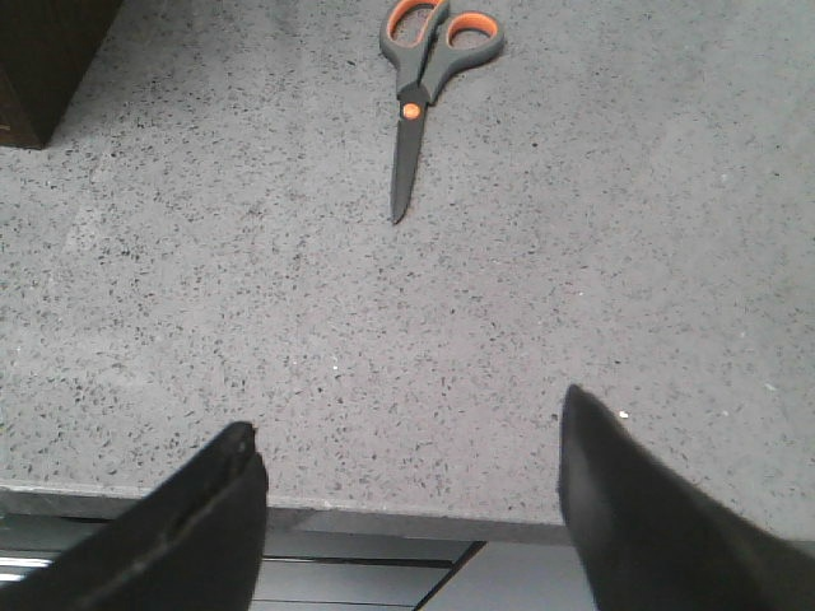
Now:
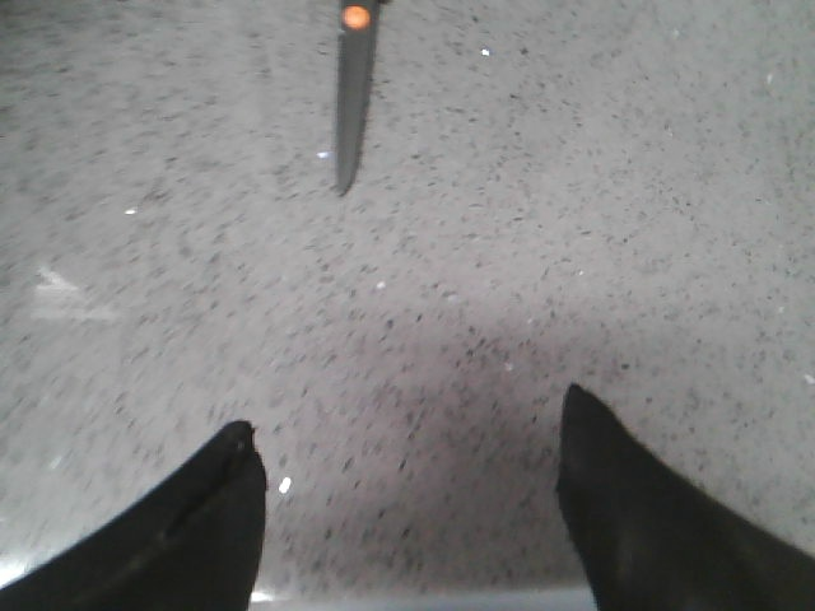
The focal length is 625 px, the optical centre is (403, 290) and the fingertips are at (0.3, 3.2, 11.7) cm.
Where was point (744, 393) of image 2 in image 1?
[715, 392]
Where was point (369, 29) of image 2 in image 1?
[420, 121]
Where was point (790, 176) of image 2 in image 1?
[744, 243]
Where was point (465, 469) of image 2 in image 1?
[487, 423]
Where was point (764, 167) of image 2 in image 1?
[723, 235]
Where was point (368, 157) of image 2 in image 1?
[416, 201]
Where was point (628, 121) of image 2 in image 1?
[615, 196]
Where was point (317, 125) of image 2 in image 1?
[379, 178]
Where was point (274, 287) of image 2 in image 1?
[341, 279]
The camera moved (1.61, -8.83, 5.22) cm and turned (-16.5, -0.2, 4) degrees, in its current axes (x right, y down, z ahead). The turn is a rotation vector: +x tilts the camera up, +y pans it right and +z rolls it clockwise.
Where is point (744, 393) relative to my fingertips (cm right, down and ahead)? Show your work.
In image 1: (715, 392)
Lens distortion: small
Without the rotation = (715, 392) rotated by (16.5, 0.2, -4) degrees = (718, 189)
Disparity in y = 189 - 393 = -204 px
Pixels from centre = 189 - 290 = -101 px
Depth = (focal length * move down - pixels from centre * move ahead) / disparity = (625 * (-8.83) - (-101) * 5.22) / (-204) = (-5518.75 - (-527.22)) / (-204) = -4991.53 / (-204) = 24.5 cm
Right of the camera: about 13.2 cm
Down from the camera: about 4.0 cm
From the fingertips = (right, down, depth) - fingertips = (13.2, 4.0, 24.5) - (0.3, 3.2, 11.7) = (12.9, 0.8, 12.8) cm
Between the fingers? no
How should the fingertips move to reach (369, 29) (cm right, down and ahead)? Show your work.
In image 1: (420, 121)
Lens distortion: small
Without the rotation = (420, 121) rotated by (16.5, 0.2, -4) degrees = (404, -96)
Disparity in y = -96 - 29 = -125 px
Pixels from centre = -96 - 290 = -386 px
Depth = (focal length * move down - pixels from centre * move ahead) / disparity = (625 * (-8.83) - (-386) * 5.22) / (-125) = (-5518.75 - (-2014.92)) / (-125) = -3503.83 / (-125) = 28.0 cm
Right of the camera = (x - centre x) * depth / focal length = (369 - 403) * 28.0 / 625 = -1.5 cm
Down from the camera = (y - centre y) * depth / focal length = (29 - 290) * 28.0 / 625 = -11.7 cm
From the fingertips = (right, down, depth) - fingertips = (-1.5, -11.7, 28.0) - (0.3, 3.2, 11.7) = (-1.8, -14.9, 16.3) cm
Between the fingers? no
